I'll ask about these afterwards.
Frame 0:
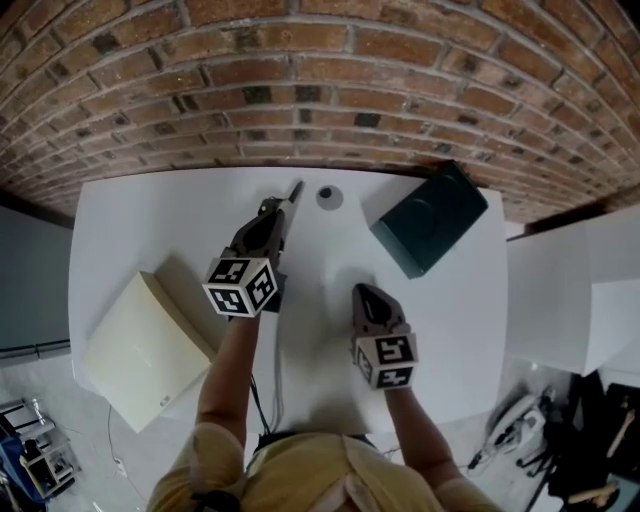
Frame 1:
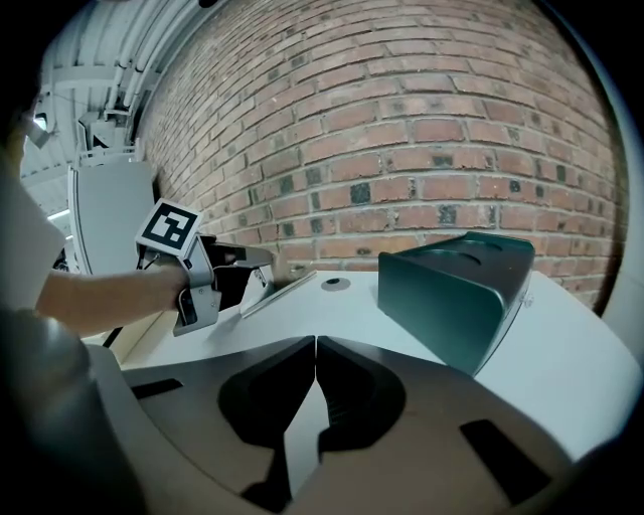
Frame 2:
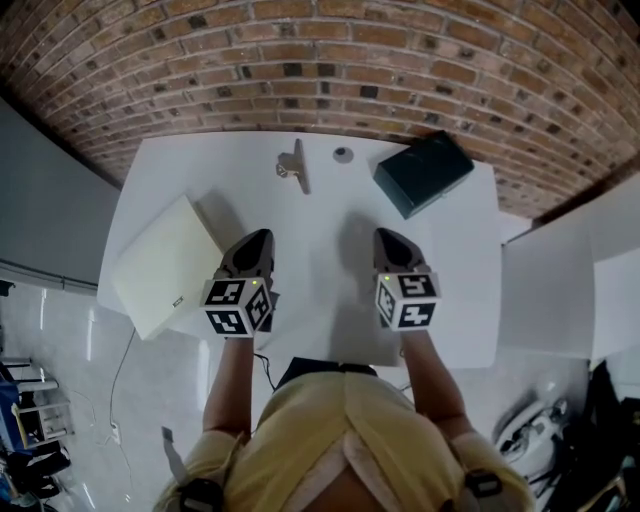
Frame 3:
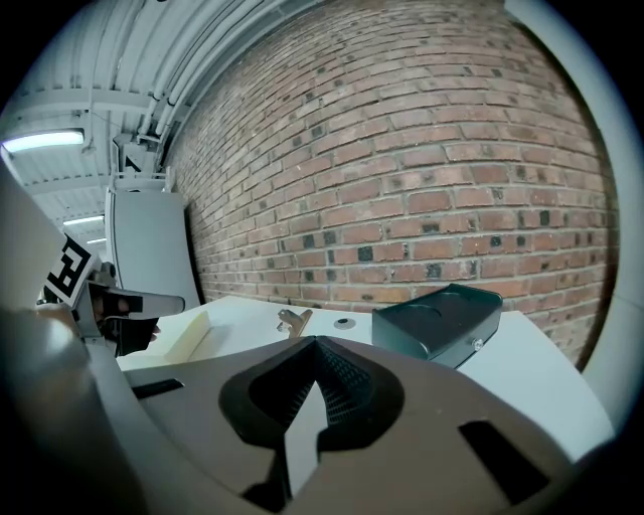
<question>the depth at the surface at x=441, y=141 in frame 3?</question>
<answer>25.9 centimeters.</answer>
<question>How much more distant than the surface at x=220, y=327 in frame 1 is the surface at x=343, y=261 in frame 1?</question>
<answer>15.4 centimeters.</answer>
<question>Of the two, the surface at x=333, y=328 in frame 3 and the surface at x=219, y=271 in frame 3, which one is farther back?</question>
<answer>The surface at x=219, y=271 in frame 3.</answer>
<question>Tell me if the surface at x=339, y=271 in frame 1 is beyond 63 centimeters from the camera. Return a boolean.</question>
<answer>False</answer>
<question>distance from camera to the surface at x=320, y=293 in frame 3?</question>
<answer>50.3 centimeters.</answer>
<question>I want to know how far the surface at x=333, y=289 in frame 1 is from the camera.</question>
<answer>28.2 centimeters.</answer>
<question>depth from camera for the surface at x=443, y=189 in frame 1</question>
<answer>23.2 centimeters.</answer>
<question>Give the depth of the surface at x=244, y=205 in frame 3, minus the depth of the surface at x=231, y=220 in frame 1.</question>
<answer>13.9 centimeters.</answer>
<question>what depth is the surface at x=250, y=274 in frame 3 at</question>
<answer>67.0 centimeters.</answer>
